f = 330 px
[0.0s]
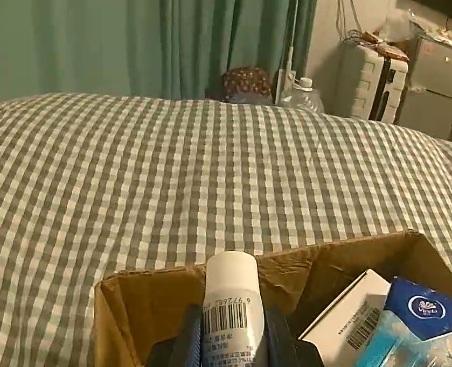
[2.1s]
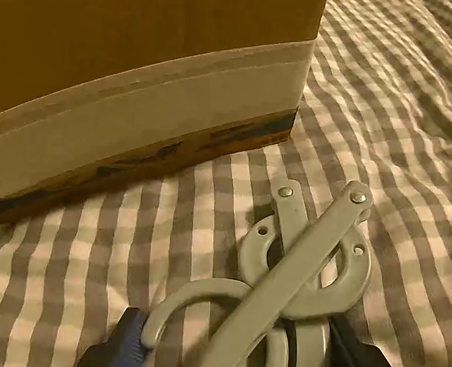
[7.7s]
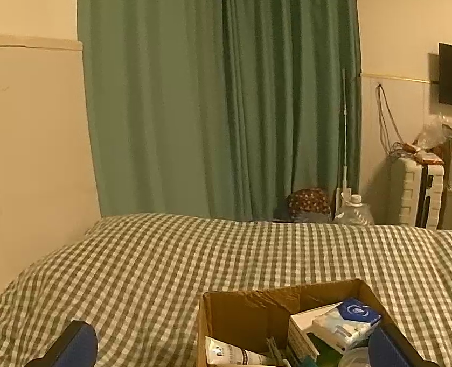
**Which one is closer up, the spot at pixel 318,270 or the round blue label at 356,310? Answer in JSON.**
{"value": "round blue label at 356,310"}

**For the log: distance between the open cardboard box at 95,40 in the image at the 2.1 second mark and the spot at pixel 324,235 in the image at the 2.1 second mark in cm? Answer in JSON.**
{"value_cm": 10.4}

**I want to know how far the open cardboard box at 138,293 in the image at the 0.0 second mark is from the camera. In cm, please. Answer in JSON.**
{"value_cm": 15.8}

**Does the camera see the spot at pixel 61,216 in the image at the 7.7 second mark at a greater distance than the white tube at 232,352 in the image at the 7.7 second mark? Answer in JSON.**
{"value": true}

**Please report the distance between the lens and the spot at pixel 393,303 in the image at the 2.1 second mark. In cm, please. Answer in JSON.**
{"value_cm": 10.6}

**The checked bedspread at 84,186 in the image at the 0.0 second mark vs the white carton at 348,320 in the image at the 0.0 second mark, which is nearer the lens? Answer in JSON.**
{"value": "white carton"}

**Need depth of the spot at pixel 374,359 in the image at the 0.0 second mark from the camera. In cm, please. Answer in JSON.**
{"value_cm": 13.2}

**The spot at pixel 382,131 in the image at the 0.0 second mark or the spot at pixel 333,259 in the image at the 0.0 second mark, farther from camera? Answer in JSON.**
{"value": "spot at pixel 382,131 in the image at the 0.0 second mark"}

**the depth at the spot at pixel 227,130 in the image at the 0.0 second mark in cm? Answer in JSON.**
{"value_cm": 44.8}

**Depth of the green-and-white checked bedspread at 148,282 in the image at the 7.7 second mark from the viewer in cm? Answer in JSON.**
{"value_cm": 54.4}

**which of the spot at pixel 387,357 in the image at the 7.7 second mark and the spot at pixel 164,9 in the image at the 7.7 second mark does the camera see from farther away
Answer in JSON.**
{"value": "spot at pixel 164,9 in the image at the 7.7 second mark"}

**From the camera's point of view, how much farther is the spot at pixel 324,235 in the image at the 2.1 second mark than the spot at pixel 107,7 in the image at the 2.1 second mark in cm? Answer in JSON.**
{"value_cm": 2.6}

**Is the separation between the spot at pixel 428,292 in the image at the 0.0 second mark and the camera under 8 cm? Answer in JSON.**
{"value": false}

